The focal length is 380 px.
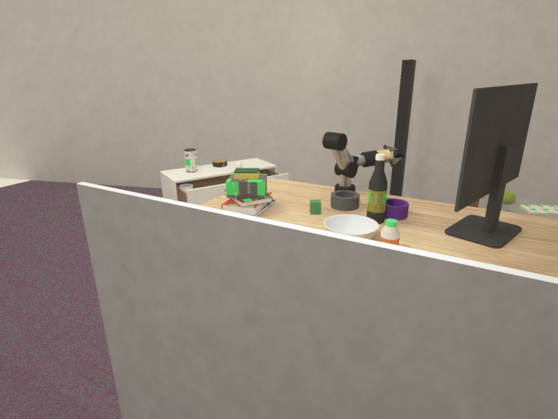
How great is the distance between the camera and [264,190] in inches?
53.56

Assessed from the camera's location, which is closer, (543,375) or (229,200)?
(543,375)

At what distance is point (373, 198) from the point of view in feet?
4.161

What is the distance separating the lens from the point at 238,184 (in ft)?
4.455

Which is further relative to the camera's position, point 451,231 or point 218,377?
point 451,231

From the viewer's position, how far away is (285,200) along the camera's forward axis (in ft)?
5.028

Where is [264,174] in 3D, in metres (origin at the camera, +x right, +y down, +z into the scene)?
(-0.056, -0.130, 1.441)

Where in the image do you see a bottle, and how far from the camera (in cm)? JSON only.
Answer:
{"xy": [377, 191], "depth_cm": 125.5}

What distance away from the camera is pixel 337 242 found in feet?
2.279

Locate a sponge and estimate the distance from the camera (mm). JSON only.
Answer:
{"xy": [246, 173], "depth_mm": 1375}

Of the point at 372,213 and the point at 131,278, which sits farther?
the point at 372,213

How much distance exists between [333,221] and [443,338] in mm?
604

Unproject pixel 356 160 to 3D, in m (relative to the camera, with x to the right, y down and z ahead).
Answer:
(0.364, -0.229, 1.812)

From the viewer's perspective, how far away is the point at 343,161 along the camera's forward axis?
5.002ft

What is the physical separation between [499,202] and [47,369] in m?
1.908

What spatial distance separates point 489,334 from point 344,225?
2.128 feet

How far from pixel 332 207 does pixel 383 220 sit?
0.214m

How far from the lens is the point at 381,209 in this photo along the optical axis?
127.7 centimetres

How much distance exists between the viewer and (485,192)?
1.139 meters
